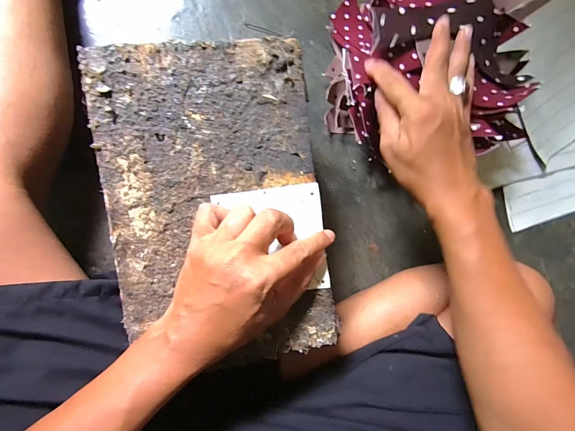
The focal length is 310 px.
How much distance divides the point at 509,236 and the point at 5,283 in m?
0.67

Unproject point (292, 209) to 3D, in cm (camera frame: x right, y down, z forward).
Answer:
(0.5, -0.6, 29.3)

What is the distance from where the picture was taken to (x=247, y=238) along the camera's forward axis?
0.24m

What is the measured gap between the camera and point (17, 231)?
0.30 m

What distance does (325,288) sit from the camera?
0.30 meters

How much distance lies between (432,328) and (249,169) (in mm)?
270

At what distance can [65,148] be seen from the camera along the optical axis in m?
0.40

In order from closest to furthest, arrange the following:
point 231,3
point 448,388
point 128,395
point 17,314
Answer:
point 128,395 < point 17,314 < point 448,388 < point 231,3

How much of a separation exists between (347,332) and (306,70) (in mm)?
371

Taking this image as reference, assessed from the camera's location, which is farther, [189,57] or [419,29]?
[419,29]

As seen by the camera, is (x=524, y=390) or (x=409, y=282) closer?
(x=524, y=390)

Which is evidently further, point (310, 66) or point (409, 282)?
point (310, 66)

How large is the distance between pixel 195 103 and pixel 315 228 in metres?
0.16

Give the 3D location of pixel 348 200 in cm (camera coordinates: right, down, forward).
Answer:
(9.4, -2.4, 47.5)

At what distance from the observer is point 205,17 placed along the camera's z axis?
1.460 ft

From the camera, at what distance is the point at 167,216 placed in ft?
0.94

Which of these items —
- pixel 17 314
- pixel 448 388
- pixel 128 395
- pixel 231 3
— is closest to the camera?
pixel 128 395

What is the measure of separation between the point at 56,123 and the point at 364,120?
380 mm

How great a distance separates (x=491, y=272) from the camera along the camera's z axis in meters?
0.27

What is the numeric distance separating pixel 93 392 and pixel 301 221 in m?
0.22

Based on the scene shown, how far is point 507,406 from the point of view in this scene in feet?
0.83

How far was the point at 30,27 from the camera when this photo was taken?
1.144ft

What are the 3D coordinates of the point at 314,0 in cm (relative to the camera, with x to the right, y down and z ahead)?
(4.0, -32.1, 46.1)
